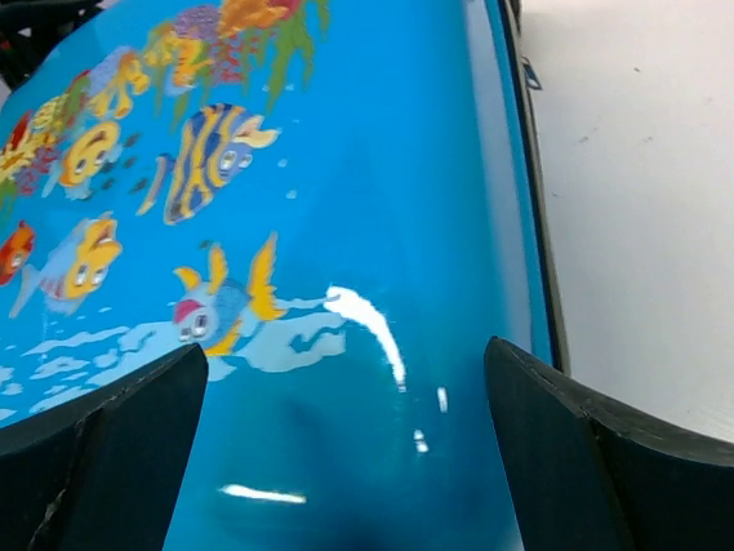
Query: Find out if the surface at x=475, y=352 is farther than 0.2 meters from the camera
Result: no
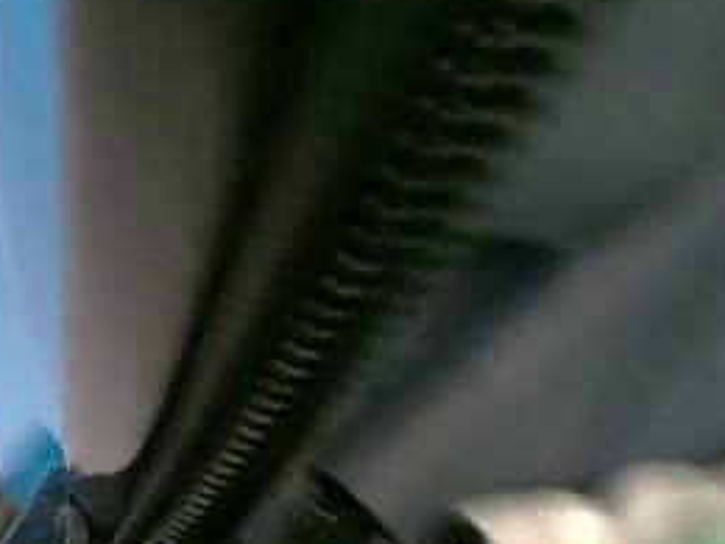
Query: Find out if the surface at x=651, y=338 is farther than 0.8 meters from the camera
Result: no
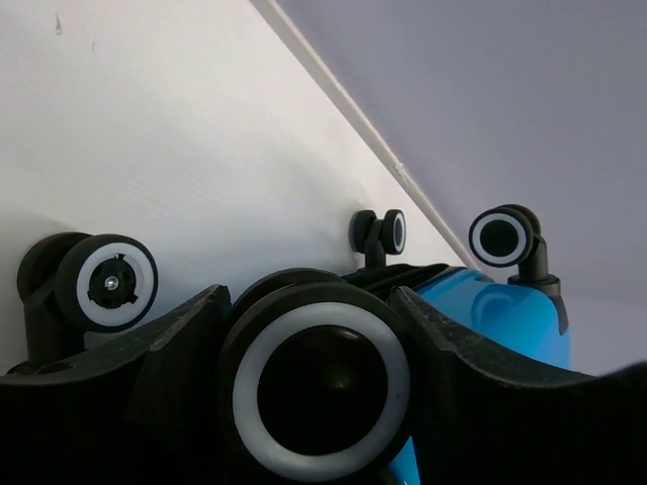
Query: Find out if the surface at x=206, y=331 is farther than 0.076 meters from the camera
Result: yes
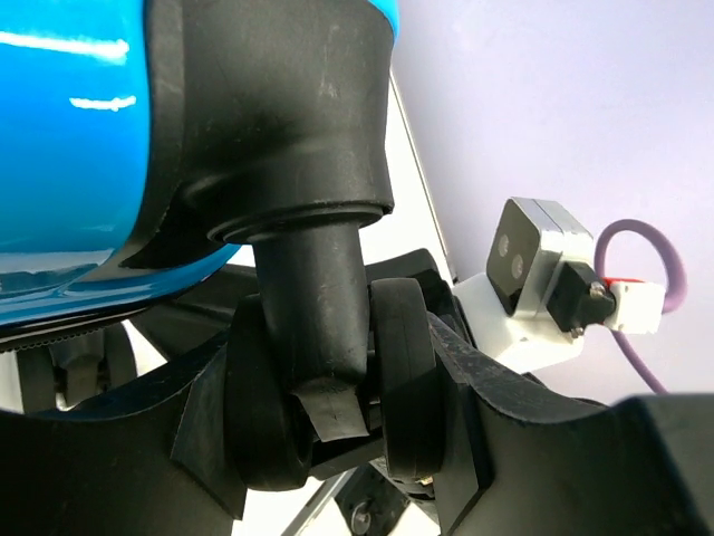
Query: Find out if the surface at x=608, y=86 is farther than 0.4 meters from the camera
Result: yes
